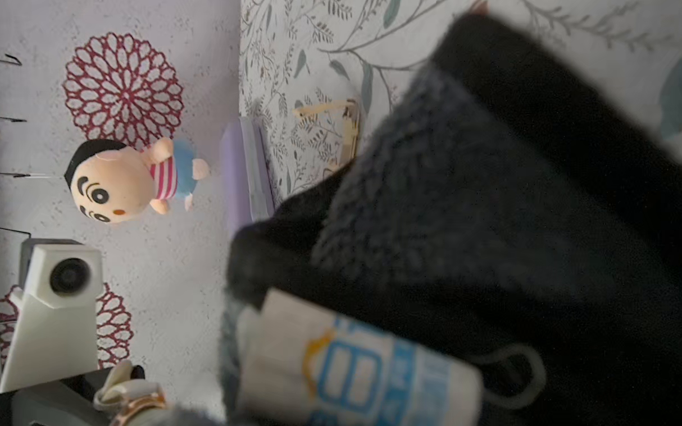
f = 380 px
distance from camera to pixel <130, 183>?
It's roughly 18.7 inches from the lens.
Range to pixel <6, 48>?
Maybe 18.8 inches.
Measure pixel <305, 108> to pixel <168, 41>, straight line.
Roughly 13.8 inches.
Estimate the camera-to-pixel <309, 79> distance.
Estimated at 15.1 inches.
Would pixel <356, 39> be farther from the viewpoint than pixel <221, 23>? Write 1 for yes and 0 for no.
0
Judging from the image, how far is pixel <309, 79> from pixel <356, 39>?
It's about 3.2 inches.
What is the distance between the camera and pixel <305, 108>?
Depth: 15.1 inches.
